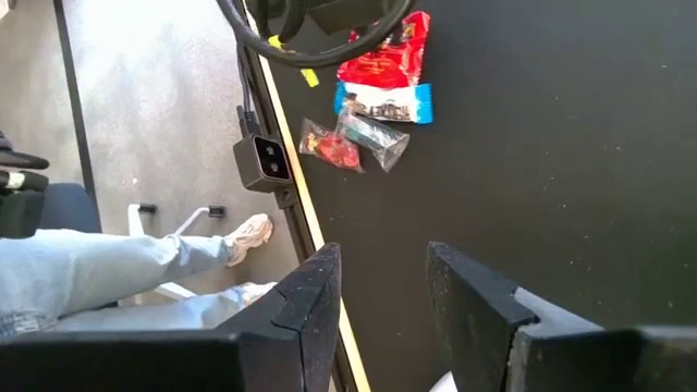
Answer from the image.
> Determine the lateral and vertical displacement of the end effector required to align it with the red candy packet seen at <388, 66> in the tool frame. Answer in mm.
Right: 19 mm, up: 54 mm
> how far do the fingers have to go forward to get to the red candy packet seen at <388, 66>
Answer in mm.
About 251 mm
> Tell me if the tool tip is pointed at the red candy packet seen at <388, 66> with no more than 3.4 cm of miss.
No
